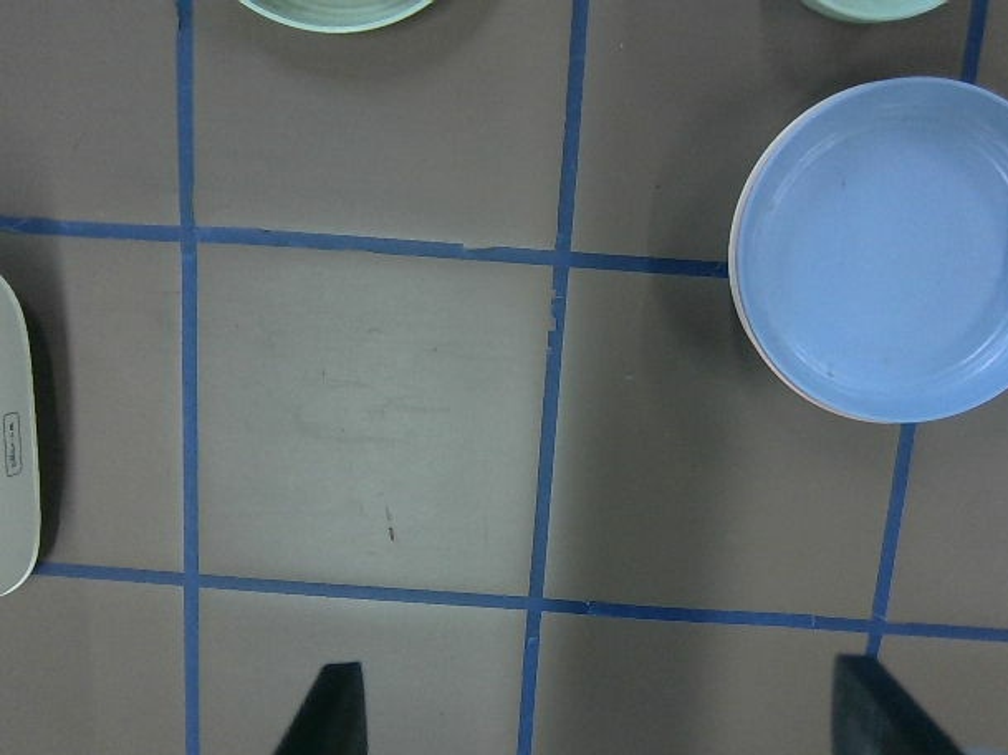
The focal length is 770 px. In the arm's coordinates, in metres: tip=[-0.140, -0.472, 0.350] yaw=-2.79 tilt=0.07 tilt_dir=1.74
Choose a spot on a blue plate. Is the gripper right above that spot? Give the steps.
Blue plate: at (896, 244)
Where the gripper would land: (559, 389)
Error right in the picture ≈ 0.214 m
Error up in the picture ≈ 0.093 m
Picture right, in the arm's axes = (cos(yaw), sin(yaw)) = (cos(-2.79), sin(-2.79)) = (-0.939, -0.344)
Picture up, in the arm's axes = (-sin(yaw), cos(yaw)) = (0.344, -0.939)
Move = error right × picture right + error up × picture up = 0.214 × (-0.939, -0.344) + 0.093 × (0.344, -0.939) = (-0.169, -0.161) m
Goal = tip + move = (-0.140, -0.472) + (-0.169, -0.161) = (-0.309, -0.633) m
Length of the move = √((-0.169)² + (-0.161)²) = 0.233 m
Lined up (within 0.02 m)? 0.233 ≥ 0.02, so no
